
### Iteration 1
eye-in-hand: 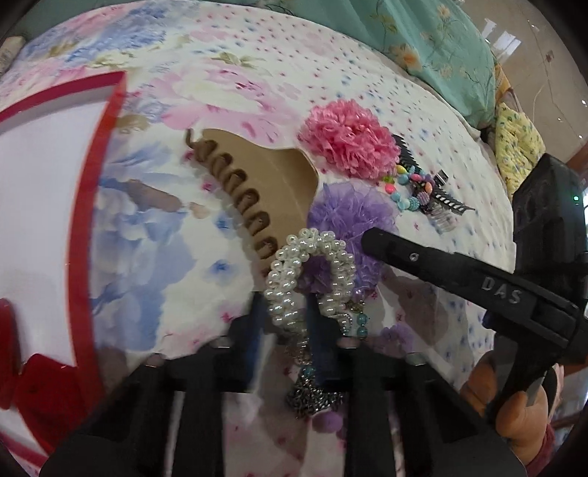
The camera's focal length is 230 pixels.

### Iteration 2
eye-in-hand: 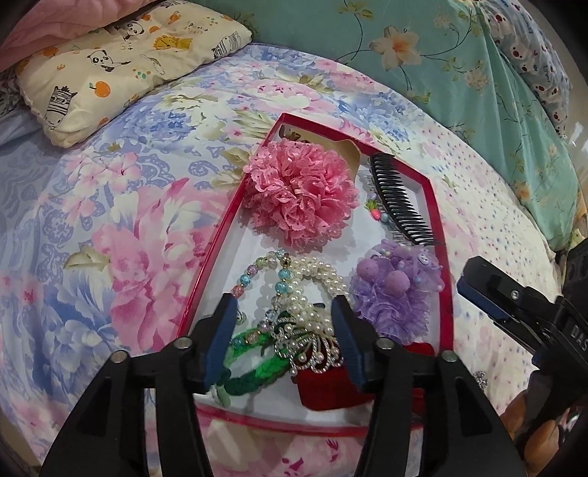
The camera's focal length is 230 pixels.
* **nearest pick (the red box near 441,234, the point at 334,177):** point at 334,177
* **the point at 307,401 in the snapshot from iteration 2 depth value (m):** 0.12
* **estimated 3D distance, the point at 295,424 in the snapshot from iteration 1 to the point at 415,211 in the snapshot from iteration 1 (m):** 0.21
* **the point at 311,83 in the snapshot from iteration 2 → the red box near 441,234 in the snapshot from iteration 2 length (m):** 0.35
